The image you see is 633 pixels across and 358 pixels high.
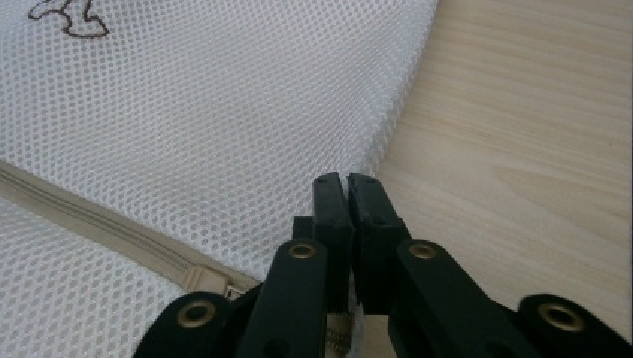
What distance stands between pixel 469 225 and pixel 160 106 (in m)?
0.162

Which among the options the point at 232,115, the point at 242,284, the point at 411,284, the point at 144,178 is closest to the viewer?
the point at 411,284

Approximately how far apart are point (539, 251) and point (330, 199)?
0.358ft

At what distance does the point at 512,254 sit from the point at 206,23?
20.0 cm

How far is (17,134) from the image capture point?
15.6 cm

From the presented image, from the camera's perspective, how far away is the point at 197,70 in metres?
0.175

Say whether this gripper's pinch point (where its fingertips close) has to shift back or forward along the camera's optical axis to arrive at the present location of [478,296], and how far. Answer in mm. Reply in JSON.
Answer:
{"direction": "back", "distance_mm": 55}

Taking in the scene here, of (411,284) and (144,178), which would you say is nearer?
(411,284)

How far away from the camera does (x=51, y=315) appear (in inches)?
4.14

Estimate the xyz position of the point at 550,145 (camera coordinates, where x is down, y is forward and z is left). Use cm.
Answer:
(-1.7, 15.9, -11.6)

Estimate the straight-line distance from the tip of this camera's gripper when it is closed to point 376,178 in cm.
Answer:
4.7

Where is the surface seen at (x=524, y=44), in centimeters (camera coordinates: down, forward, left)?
(-7.8, 18.5, -12.1)

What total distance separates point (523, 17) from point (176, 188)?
21.7 cm

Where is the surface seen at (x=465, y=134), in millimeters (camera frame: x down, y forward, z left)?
(-22, 162, -75)

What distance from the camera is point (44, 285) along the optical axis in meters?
0.111

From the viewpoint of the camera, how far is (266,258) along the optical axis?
4.50 inches

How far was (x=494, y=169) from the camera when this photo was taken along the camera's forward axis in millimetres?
154

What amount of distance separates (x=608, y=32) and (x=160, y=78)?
257 mm

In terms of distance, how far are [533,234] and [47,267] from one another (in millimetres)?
195

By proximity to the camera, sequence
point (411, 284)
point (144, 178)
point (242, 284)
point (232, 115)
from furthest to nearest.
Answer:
1. point (232, 115)
2. point (144, 178)
3. point (242, 284)
4. point (411, 284)

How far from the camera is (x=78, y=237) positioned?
0.129 meters

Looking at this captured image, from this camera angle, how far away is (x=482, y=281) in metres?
0.134

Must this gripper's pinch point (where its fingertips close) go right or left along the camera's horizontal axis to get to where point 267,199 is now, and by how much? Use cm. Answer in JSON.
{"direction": "left", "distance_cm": 2.8}

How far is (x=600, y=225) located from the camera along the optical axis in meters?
0.143

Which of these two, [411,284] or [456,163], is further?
[456,163]

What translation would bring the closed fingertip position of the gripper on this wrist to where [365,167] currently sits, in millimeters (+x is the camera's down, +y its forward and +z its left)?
(-13, 10, -10)
